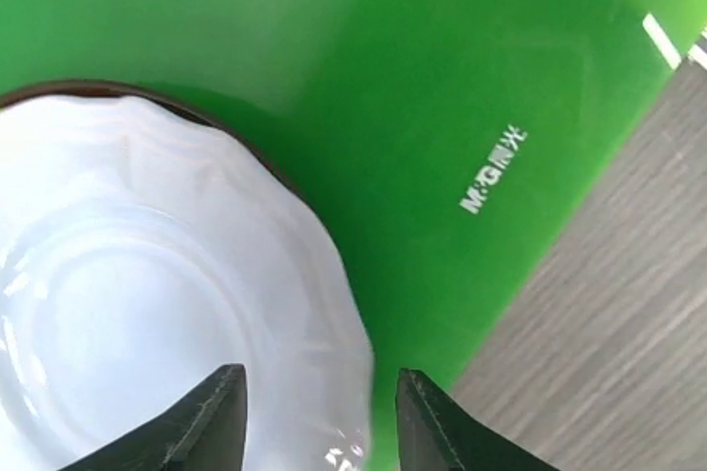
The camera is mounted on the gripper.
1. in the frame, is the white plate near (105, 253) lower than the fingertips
no
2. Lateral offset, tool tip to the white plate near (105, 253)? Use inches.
2.4 to the left
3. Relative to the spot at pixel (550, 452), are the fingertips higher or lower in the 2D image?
higher
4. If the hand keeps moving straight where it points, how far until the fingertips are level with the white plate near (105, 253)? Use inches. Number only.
1.7
